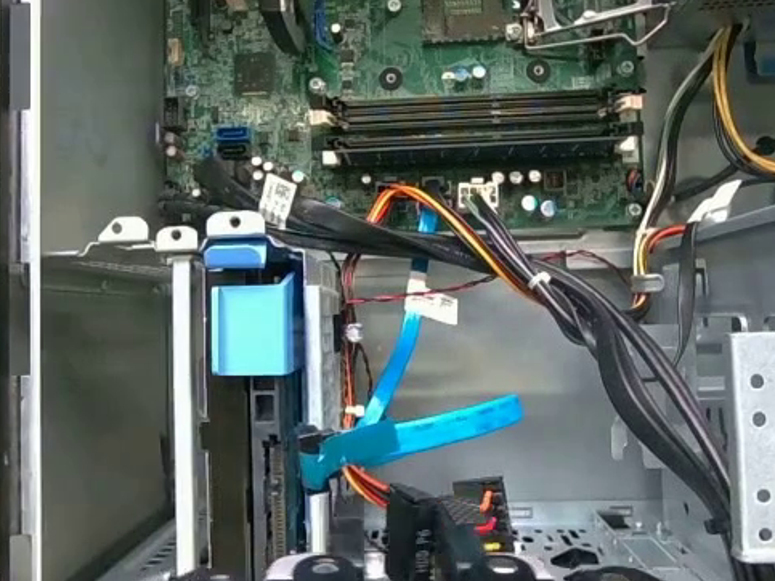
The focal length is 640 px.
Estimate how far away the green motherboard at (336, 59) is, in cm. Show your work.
Actual size ≈ 24.2 cm
Opposite edges: (166, 59), (637, 59)
Size in the image = 637 - 166 = 471 px
Depth = focal length * actual size / size in the image = 640 * 24.2 / 471 = 32.9 cm
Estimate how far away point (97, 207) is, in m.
0.251
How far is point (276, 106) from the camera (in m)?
0.332
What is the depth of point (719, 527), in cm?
19.6
